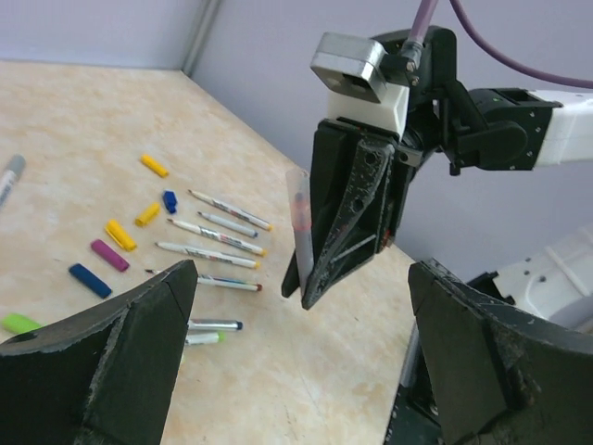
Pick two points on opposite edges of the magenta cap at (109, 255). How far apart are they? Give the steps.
True size ≈ 4.3 cm
Edges: (93, 242), (126, 269)
Size in pixels = √((126 − 93)² + (269 − 242)²) = 43 px
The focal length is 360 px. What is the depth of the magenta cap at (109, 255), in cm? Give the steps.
Depth = focal length × true size / size in pixels = 360 × 4.3 / 43 = 36.0 cm
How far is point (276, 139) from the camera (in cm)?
84.4
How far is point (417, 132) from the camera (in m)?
0.31
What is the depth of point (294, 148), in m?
0.83
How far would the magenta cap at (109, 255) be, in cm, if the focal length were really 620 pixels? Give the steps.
Depth = focal length × true size / size in pixels = 620 × 4.3 / 43 = 62.0 cm
